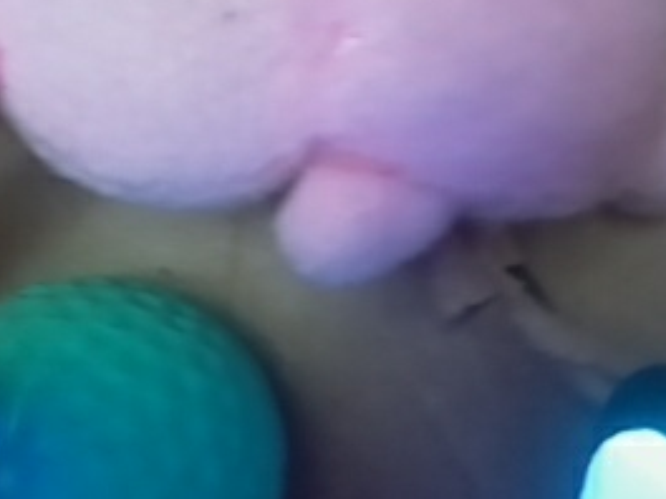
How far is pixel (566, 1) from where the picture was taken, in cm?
6.5

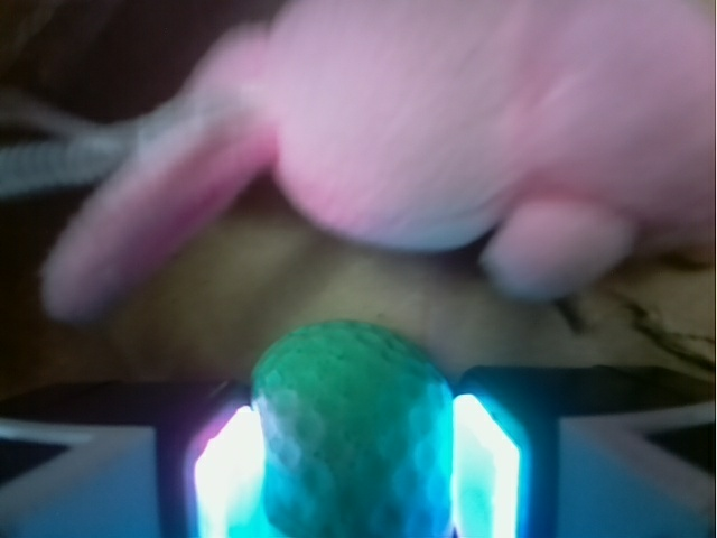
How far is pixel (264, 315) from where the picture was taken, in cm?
8.5

